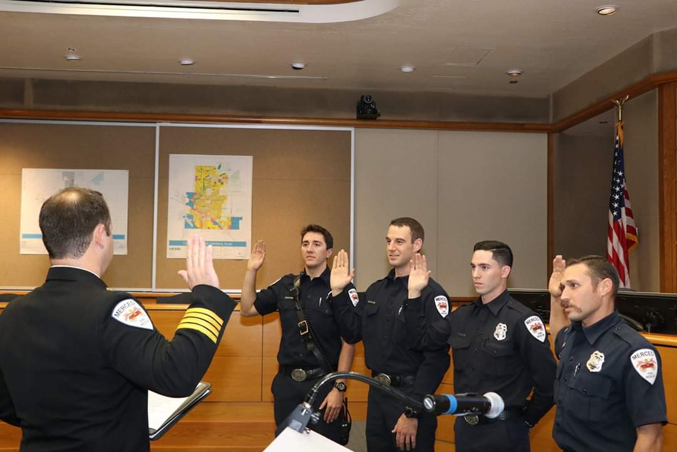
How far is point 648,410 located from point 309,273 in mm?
2232

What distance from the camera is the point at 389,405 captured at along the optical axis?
3504mm

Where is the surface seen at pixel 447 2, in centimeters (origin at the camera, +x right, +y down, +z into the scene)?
(78, -159, 468)

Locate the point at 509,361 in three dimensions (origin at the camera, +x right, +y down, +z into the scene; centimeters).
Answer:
(79, 63, 306)

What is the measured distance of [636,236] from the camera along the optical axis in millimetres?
5730

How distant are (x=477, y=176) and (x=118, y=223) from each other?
3869 millimetres

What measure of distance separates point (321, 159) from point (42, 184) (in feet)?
9.52

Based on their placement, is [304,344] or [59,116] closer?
[304,344]

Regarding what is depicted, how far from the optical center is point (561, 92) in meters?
7.21

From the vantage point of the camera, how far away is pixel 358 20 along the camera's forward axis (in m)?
5.04

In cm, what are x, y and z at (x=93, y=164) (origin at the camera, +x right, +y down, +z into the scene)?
(-254, -64, 686)

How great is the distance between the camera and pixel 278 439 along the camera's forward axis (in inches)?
55.7

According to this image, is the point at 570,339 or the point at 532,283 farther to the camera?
the point at 532,283

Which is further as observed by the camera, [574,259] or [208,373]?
[208,373]

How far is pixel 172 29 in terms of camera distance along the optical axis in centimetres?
529

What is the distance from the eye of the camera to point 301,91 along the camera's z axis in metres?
7.15

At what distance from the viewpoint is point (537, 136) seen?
7.36 metres

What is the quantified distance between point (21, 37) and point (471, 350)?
4.64m

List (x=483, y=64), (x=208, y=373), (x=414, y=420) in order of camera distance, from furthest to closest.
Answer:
(x=483, y=64)
(x=208, y=373)
(x=414, y=420)

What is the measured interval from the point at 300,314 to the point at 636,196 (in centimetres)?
352

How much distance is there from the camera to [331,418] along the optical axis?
12.4 feet

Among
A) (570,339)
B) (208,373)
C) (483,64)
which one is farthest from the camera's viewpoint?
(483,64)

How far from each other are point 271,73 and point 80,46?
71.1 inches
